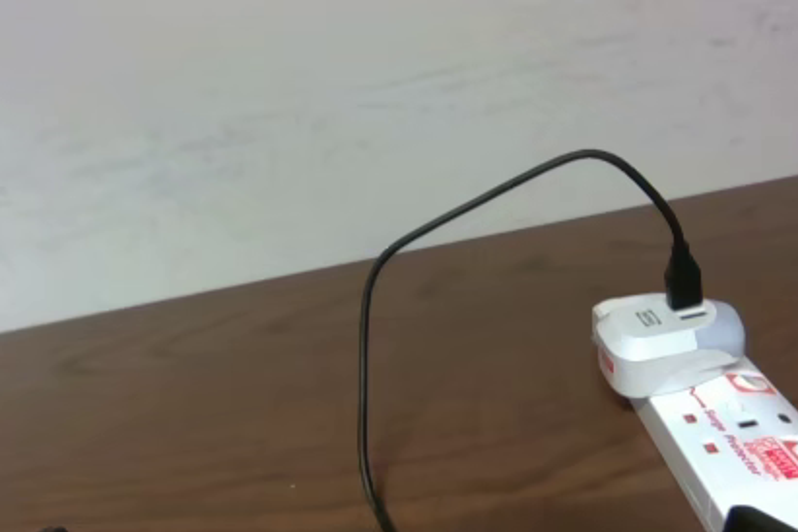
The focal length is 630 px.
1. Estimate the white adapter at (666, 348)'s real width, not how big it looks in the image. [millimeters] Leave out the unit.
71
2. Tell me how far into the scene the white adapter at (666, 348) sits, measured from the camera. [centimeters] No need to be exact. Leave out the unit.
32
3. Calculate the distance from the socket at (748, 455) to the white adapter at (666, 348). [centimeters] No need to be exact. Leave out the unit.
6
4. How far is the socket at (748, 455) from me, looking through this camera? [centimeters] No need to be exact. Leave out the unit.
28
